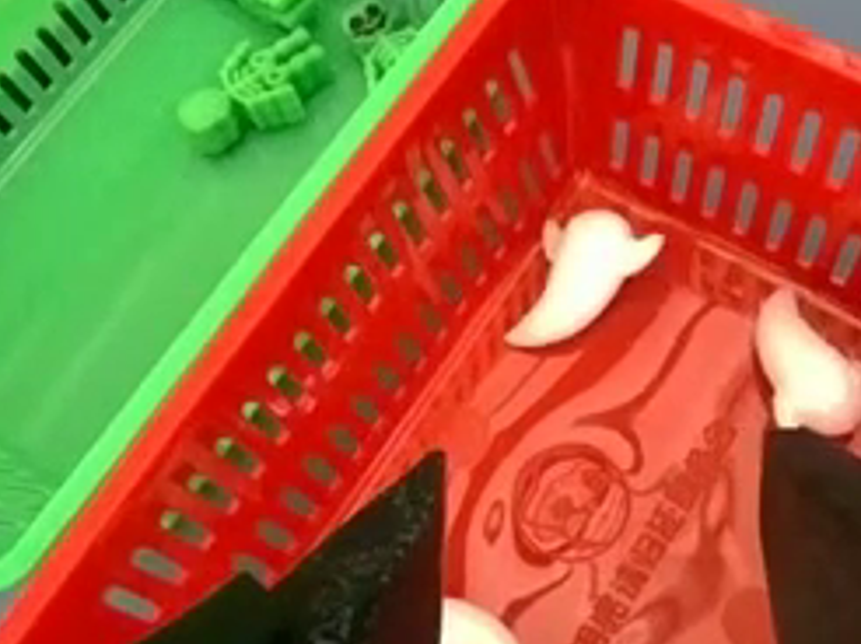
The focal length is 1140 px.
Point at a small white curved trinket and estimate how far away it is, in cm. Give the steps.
Position in the image: (596, 257)
Edges: (508, 333), (624, 217)
Apparent size = √((624 − 508)² + (333 − 217)²) = 164 px
Actual size ≈ 3.2 cm
Distance from the camera = focal length × actual size / apparent size = 1140 × 3.2 / 164 = 22.2 cm
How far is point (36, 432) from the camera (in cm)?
22.8
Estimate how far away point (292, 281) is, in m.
0.175
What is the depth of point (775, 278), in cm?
22.0
